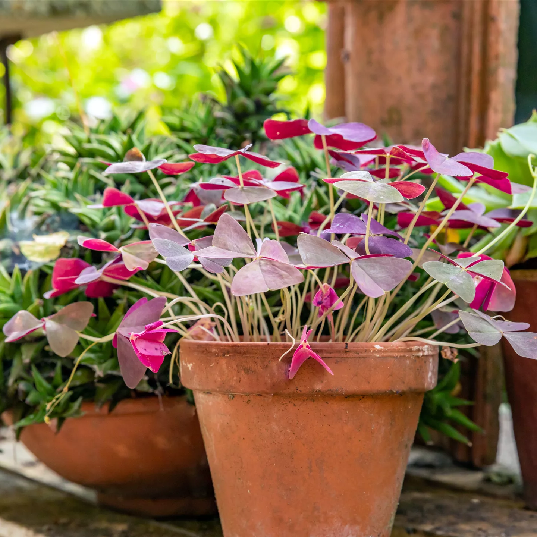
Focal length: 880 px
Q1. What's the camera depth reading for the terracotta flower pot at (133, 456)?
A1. Approx. 0.780 m

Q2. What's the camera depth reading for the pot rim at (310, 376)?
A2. Approx. 0.615 m

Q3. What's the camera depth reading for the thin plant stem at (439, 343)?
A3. Approx. 0.639 m

